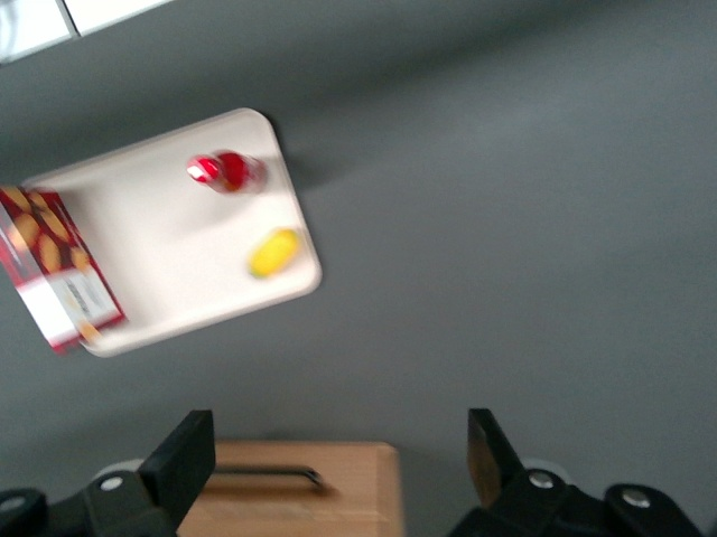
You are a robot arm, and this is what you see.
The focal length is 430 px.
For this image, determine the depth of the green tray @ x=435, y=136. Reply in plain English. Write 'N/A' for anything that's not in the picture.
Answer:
N/A
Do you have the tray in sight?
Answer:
yes
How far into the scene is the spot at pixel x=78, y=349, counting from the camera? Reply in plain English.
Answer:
It's roughly 63.8 cm from the lens.
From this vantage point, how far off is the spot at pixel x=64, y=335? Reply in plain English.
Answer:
The camera is 52.5 cm from the spot at pixel x=64, y=335.
